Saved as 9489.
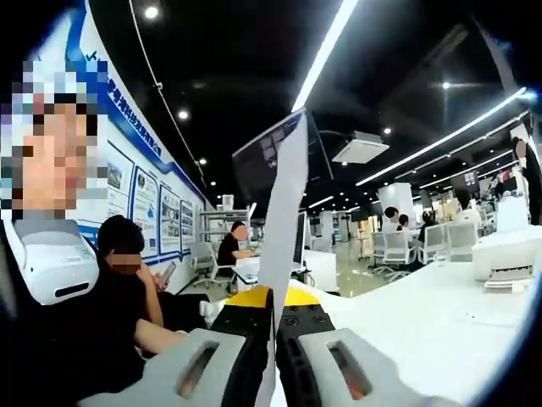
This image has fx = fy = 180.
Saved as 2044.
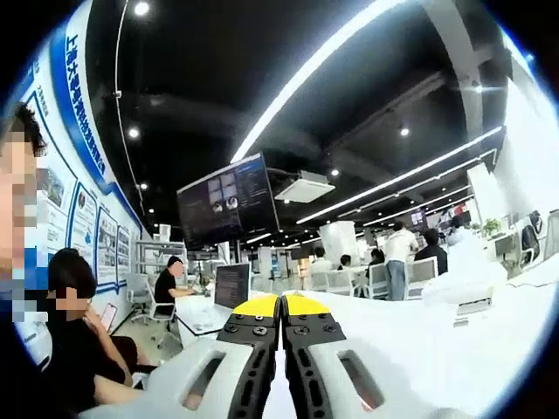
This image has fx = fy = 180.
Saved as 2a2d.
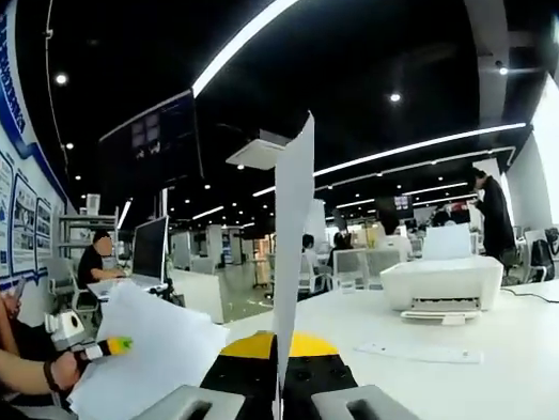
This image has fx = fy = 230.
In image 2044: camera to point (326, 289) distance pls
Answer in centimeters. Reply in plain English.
Maybe 305 cm.
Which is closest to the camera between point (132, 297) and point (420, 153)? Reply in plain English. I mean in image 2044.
It's point (132, 297).
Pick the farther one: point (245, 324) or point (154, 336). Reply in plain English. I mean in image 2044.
Point (154, 336), I'd say.
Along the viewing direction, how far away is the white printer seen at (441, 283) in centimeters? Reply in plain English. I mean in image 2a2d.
54 cm.
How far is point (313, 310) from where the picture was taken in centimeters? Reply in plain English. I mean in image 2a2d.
80 cm.
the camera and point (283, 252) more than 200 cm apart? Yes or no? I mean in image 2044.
Yes
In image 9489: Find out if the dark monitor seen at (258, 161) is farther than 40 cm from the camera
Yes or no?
Yes
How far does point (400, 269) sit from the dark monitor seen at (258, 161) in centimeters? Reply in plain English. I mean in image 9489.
The distance is about 324 cm.
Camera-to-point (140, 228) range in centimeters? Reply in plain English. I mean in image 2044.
I'd say 425 cm.
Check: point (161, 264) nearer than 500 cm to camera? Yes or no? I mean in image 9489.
Yes
